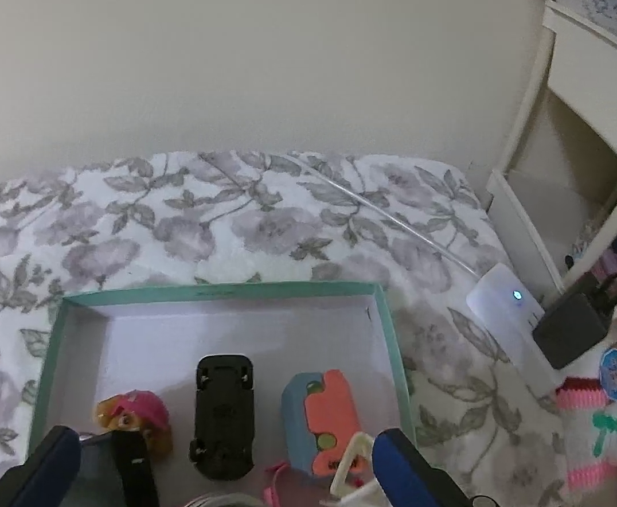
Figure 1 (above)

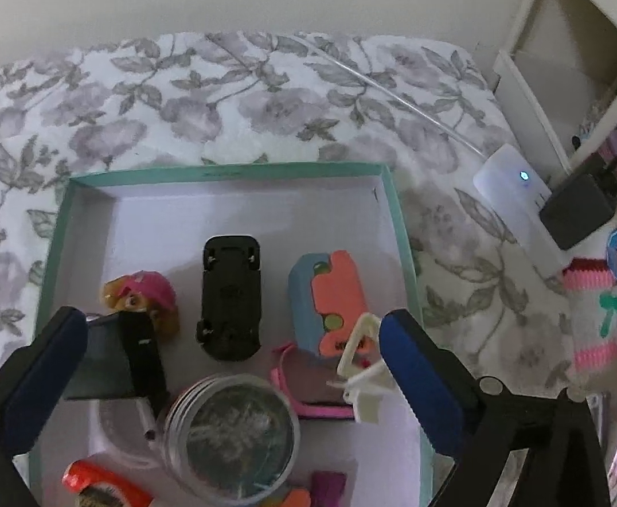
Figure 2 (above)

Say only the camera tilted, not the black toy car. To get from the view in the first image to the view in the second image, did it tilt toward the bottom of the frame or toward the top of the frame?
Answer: Toward the bottom of the frame.
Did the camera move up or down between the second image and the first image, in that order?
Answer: Up.
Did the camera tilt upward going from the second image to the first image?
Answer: Yes.
